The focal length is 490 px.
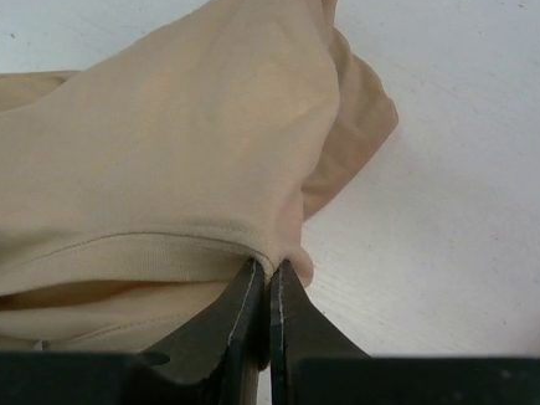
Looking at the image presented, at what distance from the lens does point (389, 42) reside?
36.3 centimetres

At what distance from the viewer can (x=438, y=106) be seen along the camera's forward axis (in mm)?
354

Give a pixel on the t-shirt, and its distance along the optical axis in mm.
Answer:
(142, 162), 214 mm

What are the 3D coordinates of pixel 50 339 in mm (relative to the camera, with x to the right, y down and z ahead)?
(-96, 60, 214)

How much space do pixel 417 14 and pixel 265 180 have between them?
252 mm

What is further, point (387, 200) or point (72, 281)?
point (387, 200)

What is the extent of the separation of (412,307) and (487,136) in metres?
0.139

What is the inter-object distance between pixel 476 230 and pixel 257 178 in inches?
8.07

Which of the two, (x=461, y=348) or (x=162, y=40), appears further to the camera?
(x=461, y=348)

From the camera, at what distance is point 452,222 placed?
1.089ft

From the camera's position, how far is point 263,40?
0.806ft

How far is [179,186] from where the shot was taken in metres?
0.199

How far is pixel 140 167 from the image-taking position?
21.2 centimetres

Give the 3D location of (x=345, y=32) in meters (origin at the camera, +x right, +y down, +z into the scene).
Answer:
(0.056, -0.126, 0.362)

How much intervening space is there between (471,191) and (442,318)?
3.63 inches

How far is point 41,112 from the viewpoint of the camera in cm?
25.5

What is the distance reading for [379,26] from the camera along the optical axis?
1.201ft
